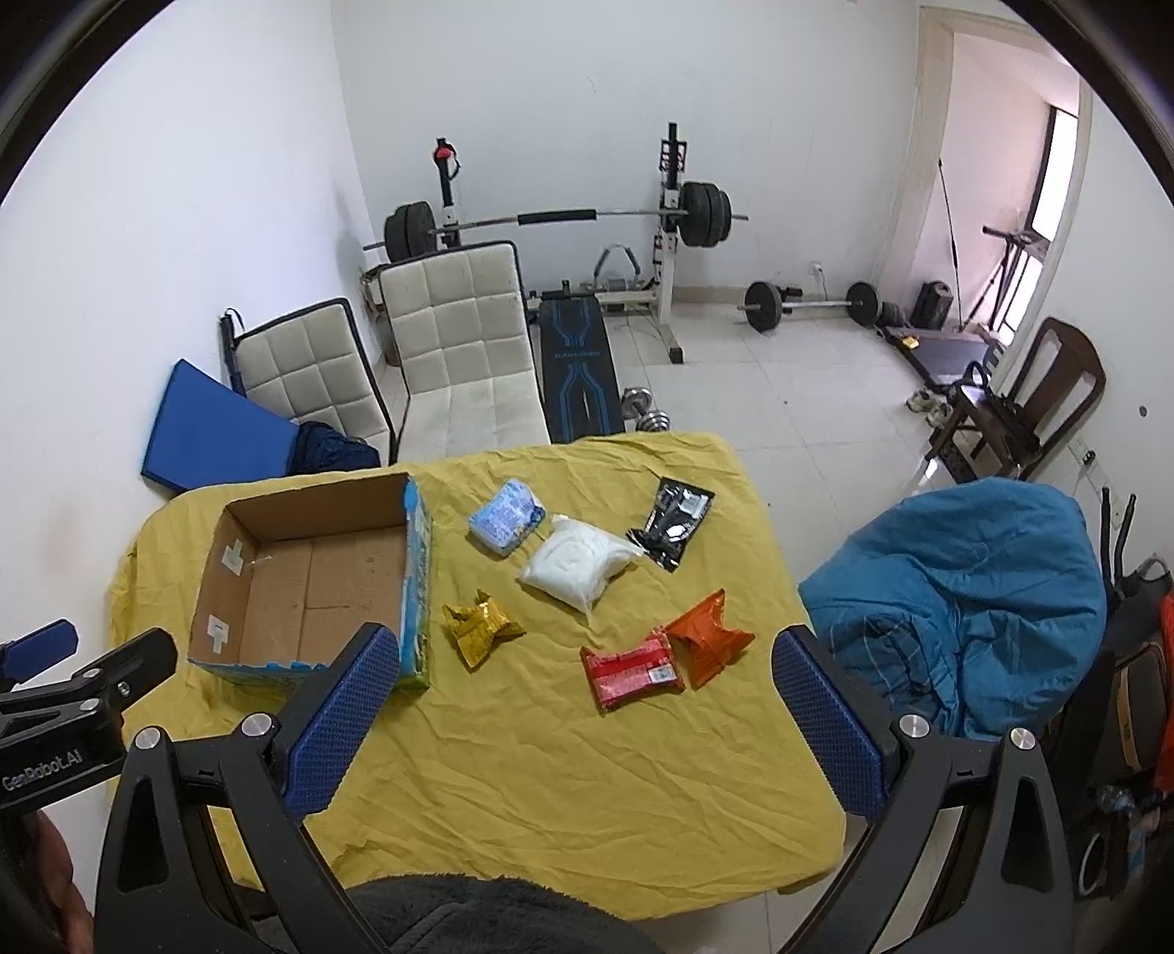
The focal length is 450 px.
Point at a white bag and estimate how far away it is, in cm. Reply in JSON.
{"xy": [577, 566], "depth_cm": 54.6}
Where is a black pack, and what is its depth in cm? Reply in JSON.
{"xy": [676, 518], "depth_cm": 61.0}
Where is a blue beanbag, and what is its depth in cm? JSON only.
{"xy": [962, 588], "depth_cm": 64.5}
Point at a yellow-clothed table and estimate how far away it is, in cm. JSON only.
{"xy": [558, 734], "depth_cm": 46.9}
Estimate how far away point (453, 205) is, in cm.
155.3
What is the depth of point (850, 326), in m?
2.23
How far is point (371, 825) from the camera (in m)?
0.39
